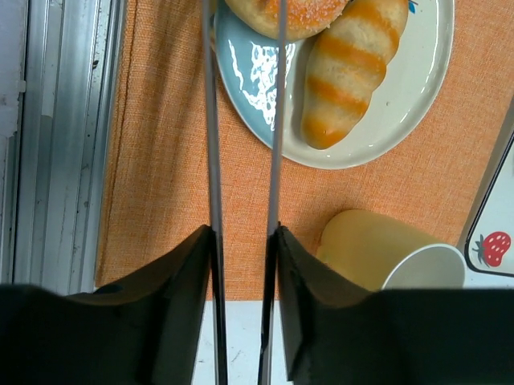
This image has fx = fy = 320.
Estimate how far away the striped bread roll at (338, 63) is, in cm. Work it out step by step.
Real size ≈ 5.5 cm
Endpoints: (312, 51), (380, 83)
Size in the image = sqrt((380 - 312)^2 + (83 - 51)^2) = 75 px
Distance = focal length * real size / size in the image = 320 * 5.5 / 75 = 23.5 cm
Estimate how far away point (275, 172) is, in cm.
26.5
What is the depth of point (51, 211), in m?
0.25
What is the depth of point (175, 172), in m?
0.24
